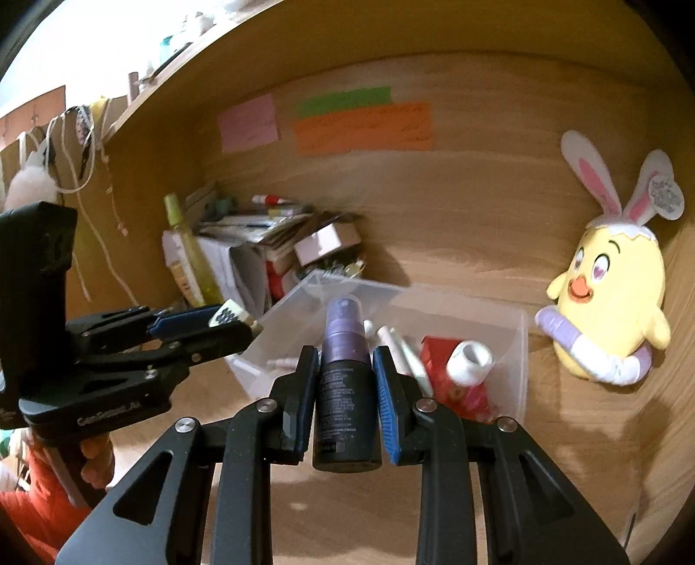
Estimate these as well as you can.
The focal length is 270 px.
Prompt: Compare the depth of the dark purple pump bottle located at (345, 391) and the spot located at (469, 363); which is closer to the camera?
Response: the dark purple pump bottle

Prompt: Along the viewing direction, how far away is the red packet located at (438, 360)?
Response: 24.5 cm

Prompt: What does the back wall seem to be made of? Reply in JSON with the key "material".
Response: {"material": "wood"}

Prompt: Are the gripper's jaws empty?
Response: No, they are holding a dark bottle with a purple top.

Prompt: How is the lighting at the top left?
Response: Very bright and washed out.

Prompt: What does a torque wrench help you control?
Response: It helps you control how tightly a bolt or nut is turned.

